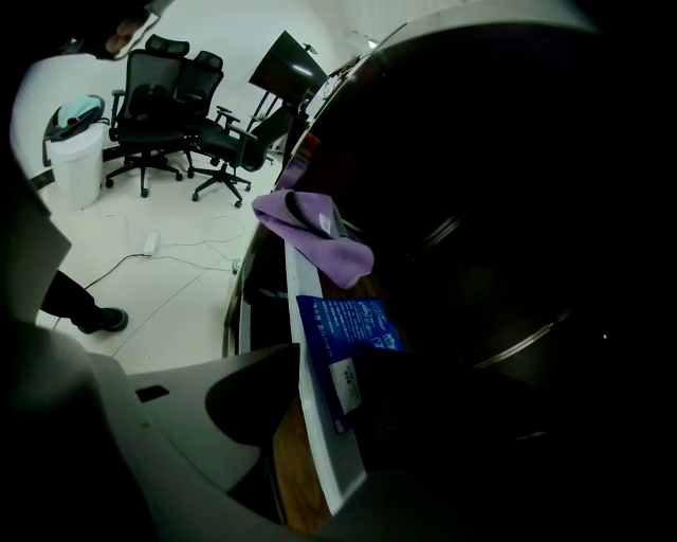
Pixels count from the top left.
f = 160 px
**Between the purple cloth seen at <318, 238> and the surface at <361, 282>, which is further from where the shot was taken?
1) the surface at <361, 282> 2) the purple cloth seen at <318, 238>**
1

**How far does the surface at <207, 329> sit from the surface at <199, 234>?
1) 600 mm 2) 127 mm 3) 276 mm 4) 58 mm**
1

**camera to the surface at <199, 234> distance pls
1) 794 mm 2) 391 mm**
1

**How far is it from the surface at <311, 140> over to the purple cloth seen at <318, 238>?
1) 142 mm 2) 36 mm 3) 71 mm**
1

